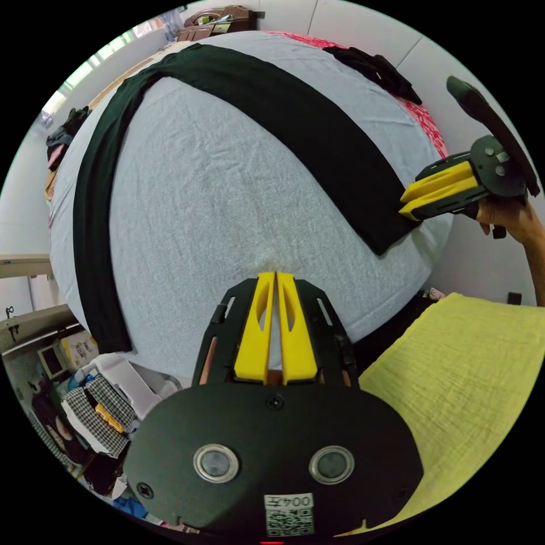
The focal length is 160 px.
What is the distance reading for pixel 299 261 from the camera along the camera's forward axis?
0.713ft

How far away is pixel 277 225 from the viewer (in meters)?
0.213

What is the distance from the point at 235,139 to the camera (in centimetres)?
20.1

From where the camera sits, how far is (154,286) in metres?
0.208

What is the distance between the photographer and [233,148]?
0.202 meters

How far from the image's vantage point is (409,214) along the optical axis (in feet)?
0.646

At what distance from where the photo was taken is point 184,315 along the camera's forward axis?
0.214 m

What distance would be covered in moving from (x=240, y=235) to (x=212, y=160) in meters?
0.137

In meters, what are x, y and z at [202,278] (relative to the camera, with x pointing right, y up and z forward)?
(-0.103, -0.002, 0.212)

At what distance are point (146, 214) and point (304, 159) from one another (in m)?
0.269

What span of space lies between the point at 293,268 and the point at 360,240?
114mm

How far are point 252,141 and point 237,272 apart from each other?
8.44 inches

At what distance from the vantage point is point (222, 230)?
0.210 meters

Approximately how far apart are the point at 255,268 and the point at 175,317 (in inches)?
5.69

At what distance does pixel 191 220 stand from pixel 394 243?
0.327 m

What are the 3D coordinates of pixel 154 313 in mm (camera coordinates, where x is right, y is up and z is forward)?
(-195, -58, 211)

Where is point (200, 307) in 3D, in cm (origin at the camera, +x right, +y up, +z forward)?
(-10.8, -4.4, 21.4)

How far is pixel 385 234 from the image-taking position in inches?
8.60
